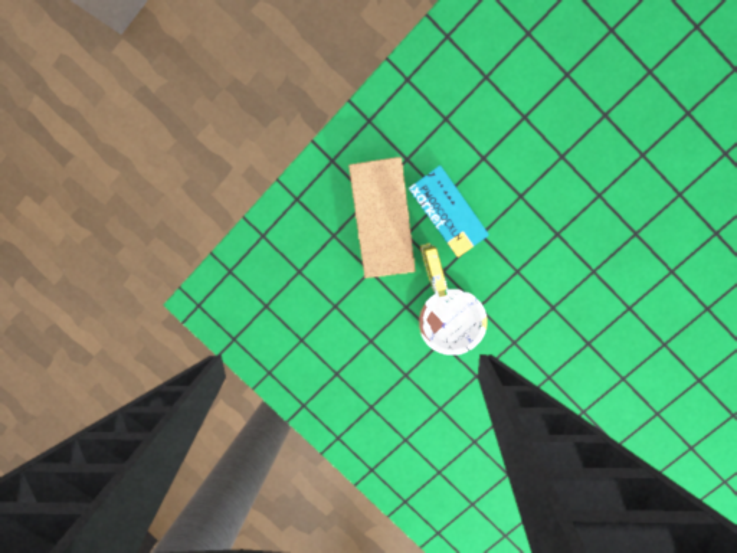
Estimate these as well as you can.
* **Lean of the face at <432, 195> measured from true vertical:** 90°
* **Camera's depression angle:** 81°
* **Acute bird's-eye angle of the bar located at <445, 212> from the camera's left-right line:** 54°
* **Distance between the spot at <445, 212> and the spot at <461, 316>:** 4 inches
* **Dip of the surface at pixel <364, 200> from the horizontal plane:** 0°
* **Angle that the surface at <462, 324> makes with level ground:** 0°
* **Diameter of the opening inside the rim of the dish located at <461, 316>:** 2 inches
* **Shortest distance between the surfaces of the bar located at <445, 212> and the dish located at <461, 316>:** 1 inch
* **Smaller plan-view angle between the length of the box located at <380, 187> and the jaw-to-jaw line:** 83°
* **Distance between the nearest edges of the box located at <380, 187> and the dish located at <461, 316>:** 1 inch
